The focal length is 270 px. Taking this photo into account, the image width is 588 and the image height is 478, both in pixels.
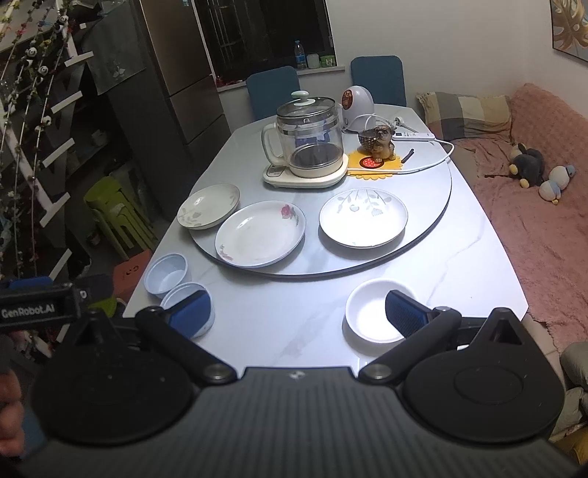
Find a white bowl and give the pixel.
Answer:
[371, 314]

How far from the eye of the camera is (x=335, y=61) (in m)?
1.674

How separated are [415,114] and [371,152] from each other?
1.669ft

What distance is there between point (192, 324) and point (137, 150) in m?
2.052

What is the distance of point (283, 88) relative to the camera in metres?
1.732

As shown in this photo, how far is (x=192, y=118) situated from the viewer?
5.310 feet

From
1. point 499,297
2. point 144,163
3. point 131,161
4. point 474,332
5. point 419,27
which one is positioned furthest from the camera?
point 131,161

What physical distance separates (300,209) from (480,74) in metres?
1.914

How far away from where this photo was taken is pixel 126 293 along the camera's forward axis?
1.529 metres

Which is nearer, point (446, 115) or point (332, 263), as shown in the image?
point (332, 263)

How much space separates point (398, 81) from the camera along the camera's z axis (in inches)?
63.78

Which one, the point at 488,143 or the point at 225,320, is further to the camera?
the point at 488,143

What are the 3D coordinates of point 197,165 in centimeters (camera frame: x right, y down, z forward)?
(-67.6, -39.8, 172.6)

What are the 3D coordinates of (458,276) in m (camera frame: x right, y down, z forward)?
(0.308, 0.099, 0.452)

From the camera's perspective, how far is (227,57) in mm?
1786

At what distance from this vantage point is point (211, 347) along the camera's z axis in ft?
1.462

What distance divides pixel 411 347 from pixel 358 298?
1.254 feet

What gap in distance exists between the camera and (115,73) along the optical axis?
128.3 centimetres
